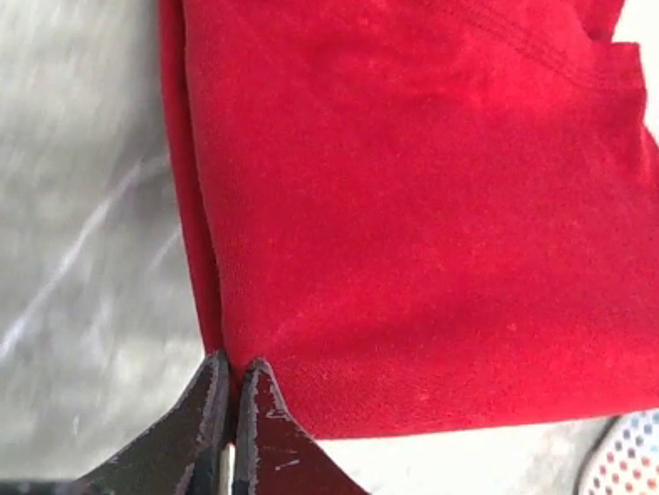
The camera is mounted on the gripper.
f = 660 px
Depth reading at the point at <443, 484>?
[a] 89.0 centimetres [b] 42.3 centimetres [c] 9.5 centimetres [d] 20.1 centimetres
[b] 42.3 centimetres
How far does the point at <443, 484> sit from the point at <524, 61>?
[a] 26.7 centimetres [b] 13.1 centimetres
[a] 26.7 centimetres
Which one is closer up, the point at <451, 66> or the point at <621, 128>?
[a] the point at <451, 66> [b] the point at <621, 128>
[a] the point at <451, 66>
How far is the point at <621, 128> away from the point at <160, 148>?
[a] 153.5 centimetres [b] 20.8 centimetres [c] 40.4 centimetres [d] 78.8 centimetres
[b] 20.8 centimetres
